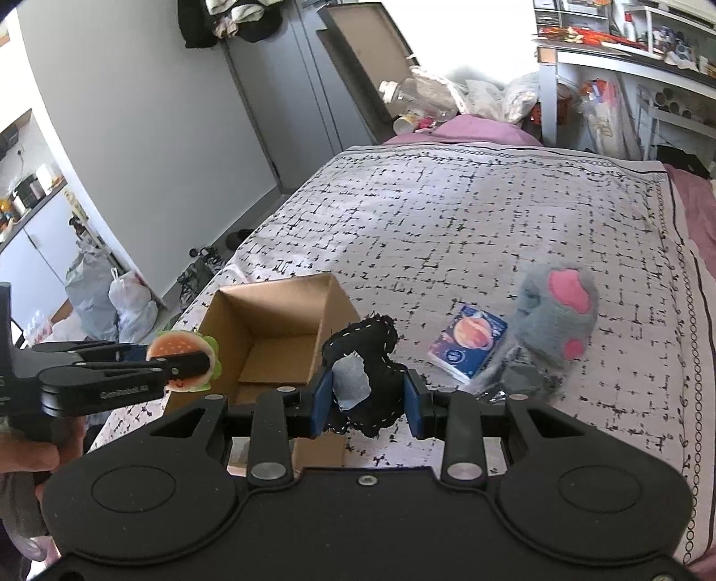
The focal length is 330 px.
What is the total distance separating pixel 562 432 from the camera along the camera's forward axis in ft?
0.226

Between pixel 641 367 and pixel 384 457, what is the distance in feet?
0.896

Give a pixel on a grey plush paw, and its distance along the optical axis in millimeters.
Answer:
(555,322), 256 millimeters

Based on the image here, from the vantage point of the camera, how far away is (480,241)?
43.5 cm

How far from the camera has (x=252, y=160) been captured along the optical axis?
159.5 centimetres

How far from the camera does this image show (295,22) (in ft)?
3.304

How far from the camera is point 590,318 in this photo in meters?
0.250

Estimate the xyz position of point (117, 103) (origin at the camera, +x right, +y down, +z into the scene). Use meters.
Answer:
(-0.994, -0.764, 0.876)

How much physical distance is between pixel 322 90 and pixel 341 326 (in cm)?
129.9

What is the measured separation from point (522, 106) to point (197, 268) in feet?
4.451

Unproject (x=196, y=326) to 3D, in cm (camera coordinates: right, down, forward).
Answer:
(-26.8, 4.8, 47.4)

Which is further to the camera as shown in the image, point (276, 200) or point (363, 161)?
point (276, 200)

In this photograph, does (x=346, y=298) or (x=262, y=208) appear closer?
(x=346, y=298)

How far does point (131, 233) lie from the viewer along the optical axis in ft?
3.675

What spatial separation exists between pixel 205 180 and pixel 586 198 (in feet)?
4.966

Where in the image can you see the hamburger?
[175, 344]

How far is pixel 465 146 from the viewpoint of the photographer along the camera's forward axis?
641 mm

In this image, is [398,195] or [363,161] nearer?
[398,195]

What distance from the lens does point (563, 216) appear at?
41.7 cm

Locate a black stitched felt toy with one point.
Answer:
(381, 358)

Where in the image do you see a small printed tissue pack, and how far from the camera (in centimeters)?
[468,344], 30.6 centimeters
